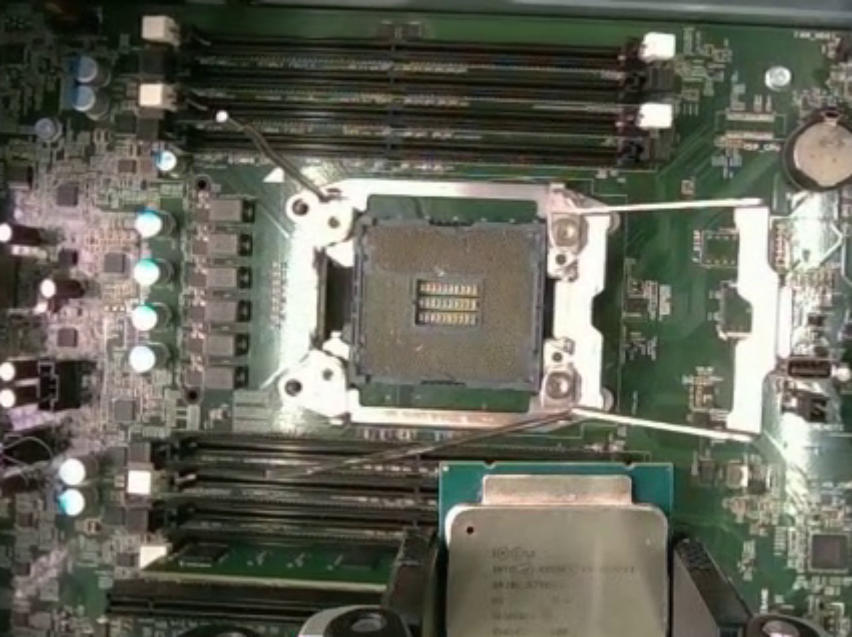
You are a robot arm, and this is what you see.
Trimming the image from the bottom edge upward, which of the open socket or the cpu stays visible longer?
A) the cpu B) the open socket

B

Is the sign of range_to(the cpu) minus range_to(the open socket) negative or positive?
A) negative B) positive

A

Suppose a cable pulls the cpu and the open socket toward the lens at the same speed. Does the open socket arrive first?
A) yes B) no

B

